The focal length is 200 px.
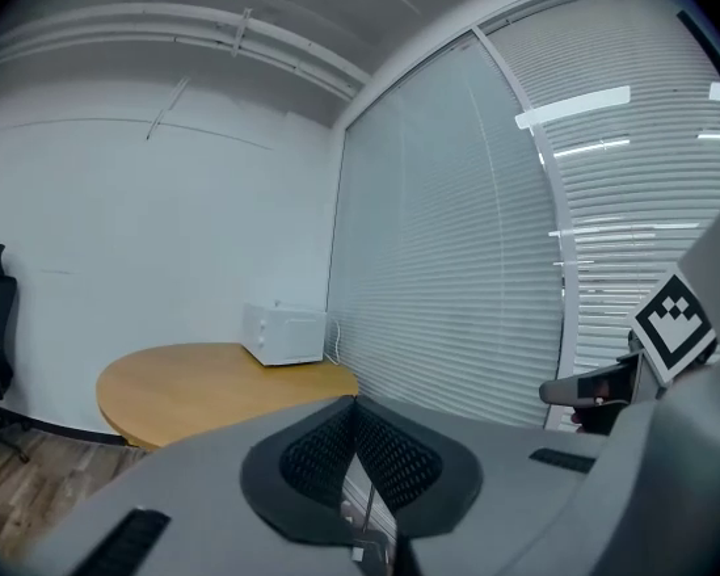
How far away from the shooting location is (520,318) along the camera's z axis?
0.408 meters

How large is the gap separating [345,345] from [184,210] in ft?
3.857

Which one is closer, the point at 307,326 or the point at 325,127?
the point at 307,326

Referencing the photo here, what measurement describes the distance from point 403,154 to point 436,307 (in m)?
0.690

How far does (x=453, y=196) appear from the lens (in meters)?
0.595

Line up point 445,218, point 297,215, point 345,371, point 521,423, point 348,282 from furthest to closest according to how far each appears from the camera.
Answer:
point 297,215
point 348,282
point 345,371
point 445,218
point 521,423

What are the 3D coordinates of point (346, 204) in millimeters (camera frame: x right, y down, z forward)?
(-73, -483, 1090)

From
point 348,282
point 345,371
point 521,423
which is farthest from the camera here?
point 348,282

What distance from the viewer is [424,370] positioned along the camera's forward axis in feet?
1.966

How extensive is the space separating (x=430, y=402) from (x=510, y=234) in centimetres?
55.1

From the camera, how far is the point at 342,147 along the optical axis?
1212 mm

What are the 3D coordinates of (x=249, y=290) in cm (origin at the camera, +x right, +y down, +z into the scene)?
(-64.2, 0.9, 106.1)

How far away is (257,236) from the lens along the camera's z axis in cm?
109.9

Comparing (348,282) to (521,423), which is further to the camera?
(348,282)

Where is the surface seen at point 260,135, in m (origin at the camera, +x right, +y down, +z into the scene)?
(-0.682, -1.076, 1.111)

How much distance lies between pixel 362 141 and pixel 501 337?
123.9 centimetres

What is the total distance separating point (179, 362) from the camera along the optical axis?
56.4 cm

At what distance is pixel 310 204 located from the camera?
1314 mm

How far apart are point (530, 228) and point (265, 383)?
35.16 inches

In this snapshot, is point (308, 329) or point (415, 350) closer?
point (415, 350)

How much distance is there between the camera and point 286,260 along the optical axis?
1200 millimetres

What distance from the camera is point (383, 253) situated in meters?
0.827

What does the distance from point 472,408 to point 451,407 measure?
0.066 metres
